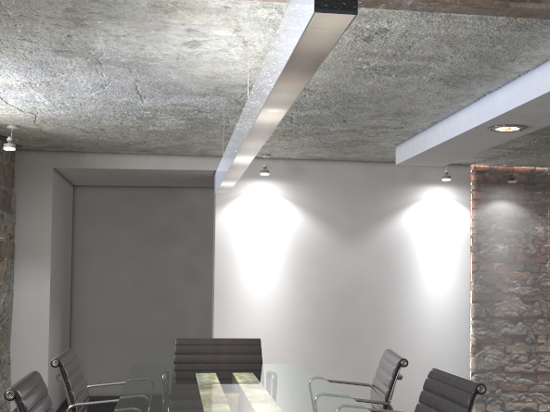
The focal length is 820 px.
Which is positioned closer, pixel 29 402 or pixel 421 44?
pixel 29 402

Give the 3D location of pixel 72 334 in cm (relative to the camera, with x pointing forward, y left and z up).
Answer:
(785, 192, -123)

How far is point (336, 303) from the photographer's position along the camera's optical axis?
680 cm

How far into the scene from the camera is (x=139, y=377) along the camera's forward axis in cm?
381

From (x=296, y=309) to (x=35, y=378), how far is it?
13.2ft

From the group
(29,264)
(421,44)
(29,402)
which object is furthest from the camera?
(29,264)

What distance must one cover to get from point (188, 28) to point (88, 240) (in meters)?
5.02

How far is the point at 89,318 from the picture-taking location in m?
7.88

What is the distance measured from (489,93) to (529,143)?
173 centimetres

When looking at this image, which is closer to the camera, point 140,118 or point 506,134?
point 506,134

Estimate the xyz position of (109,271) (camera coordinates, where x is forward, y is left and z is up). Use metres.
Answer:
(7.94, 1.58, -0.63)

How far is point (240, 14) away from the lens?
3.05 metres

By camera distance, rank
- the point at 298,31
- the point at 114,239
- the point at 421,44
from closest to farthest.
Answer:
the point at 298,31 < the point at 421,44 < the point at 114,239

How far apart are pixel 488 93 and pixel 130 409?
2.50 metres

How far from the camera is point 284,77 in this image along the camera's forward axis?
180 centimetres

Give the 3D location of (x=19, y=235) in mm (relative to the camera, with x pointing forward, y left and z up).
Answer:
(6537, 2013, -236)

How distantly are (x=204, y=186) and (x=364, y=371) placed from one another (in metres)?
2.48

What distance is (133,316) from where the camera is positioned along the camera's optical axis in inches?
312

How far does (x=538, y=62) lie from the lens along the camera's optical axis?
3.64 m

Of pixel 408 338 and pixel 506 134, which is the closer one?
pixel 506 134

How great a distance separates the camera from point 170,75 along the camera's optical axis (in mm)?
4014

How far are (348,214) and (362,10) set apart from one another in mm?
3983

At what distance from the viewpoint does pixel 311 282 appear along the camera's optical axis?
22.3 ft
